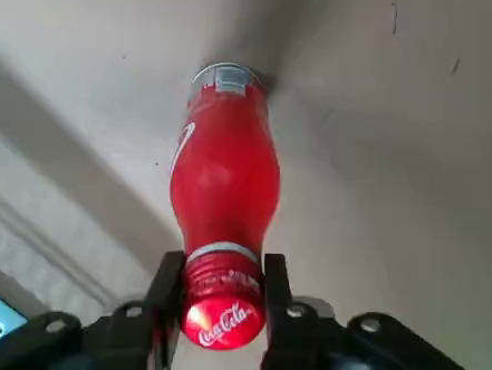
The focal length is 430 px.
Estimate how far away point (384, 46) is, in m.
0.292
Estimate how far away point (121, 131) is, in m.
0.306
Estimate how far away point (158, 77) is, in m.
0.291
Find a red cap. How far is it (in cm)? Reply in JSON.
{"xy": [222, 320], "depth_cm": 12.6}
